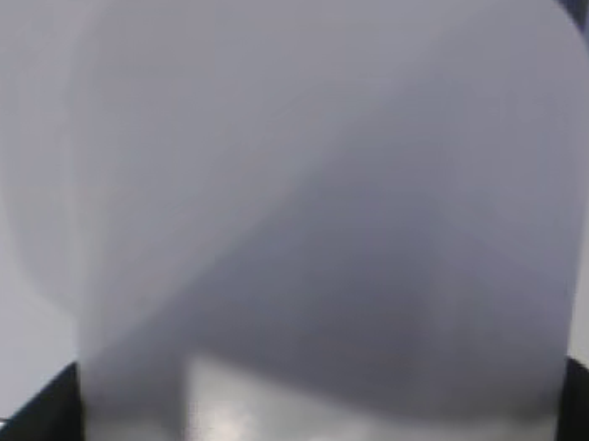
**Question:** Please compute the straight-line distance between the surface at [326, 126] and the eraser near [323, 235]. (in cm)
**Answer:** I'd say 1.3 cm.

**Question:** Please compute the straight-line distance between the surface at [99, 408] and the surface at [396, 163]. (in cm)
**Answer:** I'd say 4.8 cm.

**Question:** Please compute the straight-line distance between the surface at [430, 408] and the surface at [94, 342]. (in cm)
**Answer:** I'd say 4.2 cm.

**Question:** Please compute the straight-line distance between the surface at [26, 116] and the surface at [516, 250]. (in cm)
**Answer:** I'd say 13.2 cm.

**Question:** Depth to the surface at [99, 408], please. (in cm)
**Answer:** Somewhere near 10.4 cm.

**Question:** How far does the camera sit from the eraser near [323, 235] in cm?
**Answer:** 9.7 cm, roughly.

